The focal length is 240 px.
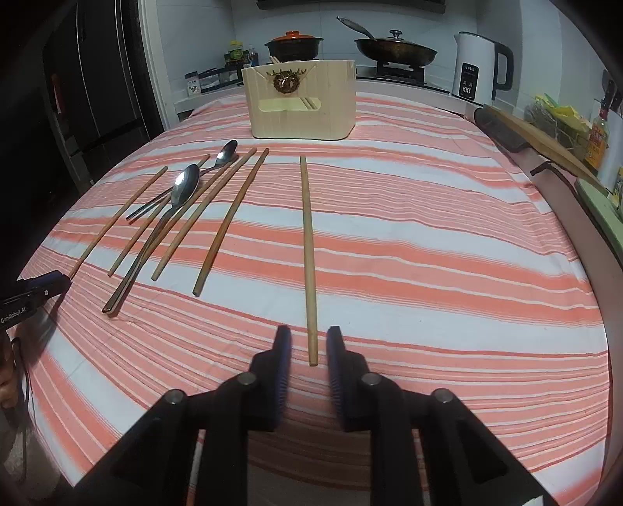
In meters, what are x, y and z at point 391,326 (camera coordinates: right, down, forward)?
(0.049, 0.033, 0.129)

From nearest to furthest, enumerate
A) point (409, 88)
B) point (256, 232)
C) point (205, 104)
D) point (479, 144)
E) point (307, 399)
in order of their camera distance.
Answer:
point (307, 399), point (256, 232), point (479, 144), point (409, 88), point (205, 104)

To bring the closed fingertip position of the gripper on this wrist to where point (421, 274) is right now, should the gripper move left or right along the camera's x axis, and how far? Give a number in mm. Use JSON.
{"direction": "right", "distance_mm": 77}

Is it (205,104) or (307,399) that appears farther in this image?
(205,104)

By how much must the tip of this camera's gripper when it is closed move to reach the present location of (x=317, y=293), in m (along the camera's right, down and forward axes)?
(0.005, -0.021, 0.019)

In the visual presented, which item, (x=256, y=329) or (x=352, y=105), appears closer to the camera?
(x=256, y=329)

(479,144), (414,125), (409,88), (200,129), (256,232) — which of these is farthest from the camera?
(409,88)

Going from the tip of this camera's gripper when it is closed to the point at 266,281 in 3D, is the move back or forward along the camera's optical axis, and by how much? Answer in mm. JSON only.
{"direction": "forward", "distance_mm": 27}

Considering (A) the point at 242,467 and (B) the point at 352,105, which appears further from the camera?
(B) the point at 352,105

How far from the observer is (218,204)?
0.219m

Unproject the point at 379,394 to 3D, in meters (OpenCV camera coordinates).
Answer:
(0.022, 0.039, 0.065)

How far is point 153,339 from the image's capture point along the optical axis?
0.424ft

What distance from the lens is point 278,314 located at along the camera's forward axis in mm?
140

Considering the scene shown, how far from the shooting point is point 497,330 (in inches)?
4.56

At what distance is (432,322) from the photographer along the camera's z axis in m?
0.128

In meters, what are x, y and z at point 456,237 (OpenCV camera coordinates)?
(0.124, -0.026, 0.171)

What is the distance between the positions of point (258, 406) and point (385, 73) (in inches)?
40.11

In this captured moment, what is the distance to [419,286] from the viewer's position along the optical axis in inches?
5.71

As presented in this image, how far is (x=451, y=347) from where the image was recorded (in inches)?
4.55

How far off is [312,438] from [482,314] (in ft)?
0.421

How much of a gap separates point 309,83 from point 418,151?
0.578ft

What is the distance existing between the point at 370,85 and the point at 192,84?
26.82 inches

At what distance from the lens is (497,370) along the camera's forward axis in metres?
0.099

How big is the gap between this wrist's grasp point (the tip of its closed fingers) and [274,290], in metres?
0.038

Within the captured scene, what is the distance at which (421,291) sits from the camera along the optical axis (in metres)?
0.143

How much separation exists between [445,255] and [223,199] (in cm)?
20.9

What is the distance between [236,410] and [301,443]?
2.36 inches
